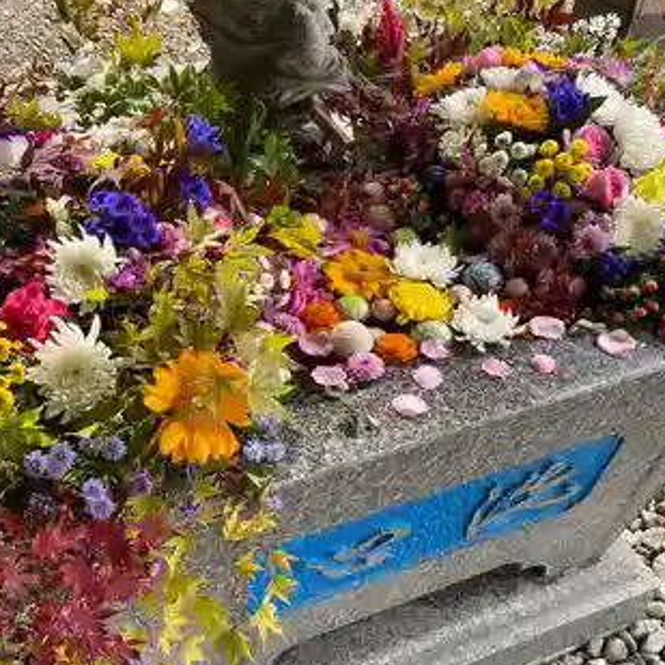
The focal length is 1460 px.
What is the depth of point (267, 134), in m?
1.691
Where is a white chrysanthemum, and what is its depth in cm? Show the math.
Location: (74, 371)
Endpoints: (72, 323), (76, 416)
Span in pixels = sqrt((76 - 72)^2 + (416 - 323)^2) = 93 px
Physical span ≈ 8.8 cm
Depth = focal length * physical span / span in pixels = 1460 * 8.8 / 93 = 138.2 cm
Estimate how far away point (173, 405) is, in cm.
136.4
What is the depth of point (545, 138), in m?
1.669
